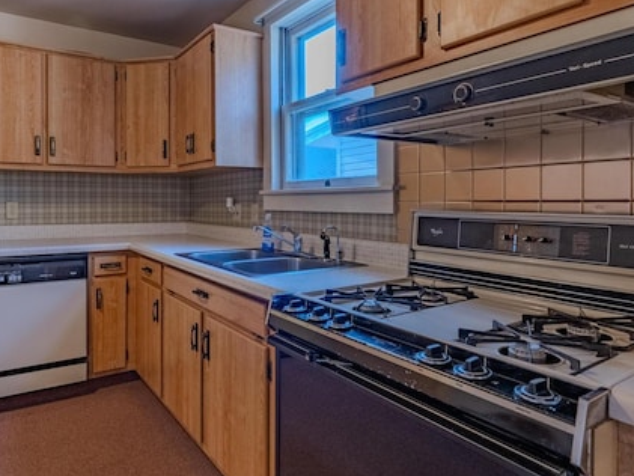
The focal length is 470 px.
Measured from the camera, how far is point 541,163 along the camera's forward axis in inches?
55.4

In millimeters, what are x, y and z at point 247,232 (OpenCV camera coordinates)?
(-440, -37, 2905)

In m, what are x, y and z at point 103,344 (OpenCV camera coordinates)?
(-1.29, 0.64, 2.77)

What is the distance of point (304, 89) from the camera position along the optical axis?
2.55 m

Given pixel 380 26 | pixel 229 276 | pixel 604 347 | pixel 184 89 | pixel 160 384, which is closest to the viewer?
pixel 604 347

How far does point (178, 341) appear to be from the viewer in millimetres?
2187

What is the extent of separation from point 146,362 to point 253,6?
2.21 metres

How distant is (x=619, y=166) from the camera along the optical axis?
4.11ft

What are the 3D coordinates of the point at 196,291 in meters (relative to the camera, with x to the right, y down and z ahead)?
(-0.52, 0.23, 1.98)

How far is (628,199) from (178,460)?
198 cm

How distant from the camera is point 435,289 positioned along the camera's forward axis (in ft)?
5.00

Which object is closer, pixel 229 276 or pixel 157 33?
pixel 229 276

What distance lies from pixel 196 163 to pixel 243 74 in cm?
60

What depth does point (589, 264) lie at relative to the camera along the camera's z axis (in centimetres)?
123

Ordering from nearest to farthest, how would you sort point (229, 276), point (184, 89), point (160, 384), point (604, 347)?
point (604, 347) < point (229, 276) < point (160, 384) < point (184, 89)

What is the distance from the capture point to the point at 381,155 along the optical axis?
6.27 ft

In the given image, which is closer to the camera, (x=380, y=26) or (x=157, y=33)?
(x=380, y=26)

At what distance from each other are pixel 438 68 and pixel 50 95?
2.58 m

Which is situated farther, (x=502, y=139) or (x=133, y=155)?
(x=133, y=155)

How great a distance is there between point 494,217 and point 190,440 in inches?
68.9

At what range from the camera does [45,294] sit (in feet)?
8.45

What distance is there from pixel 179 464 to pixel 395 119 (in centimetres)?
174

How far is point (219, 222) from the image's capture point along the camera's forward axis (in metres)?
3.29
